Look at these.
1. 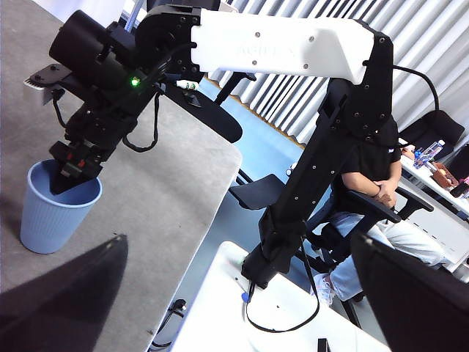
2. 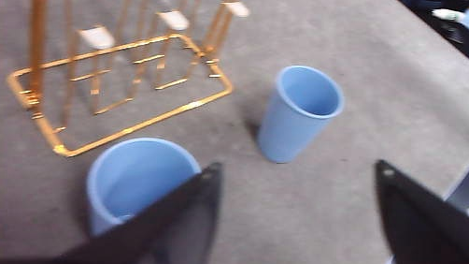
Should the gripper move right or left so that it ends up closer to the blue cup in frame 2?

Right

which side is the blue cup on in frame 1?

Left

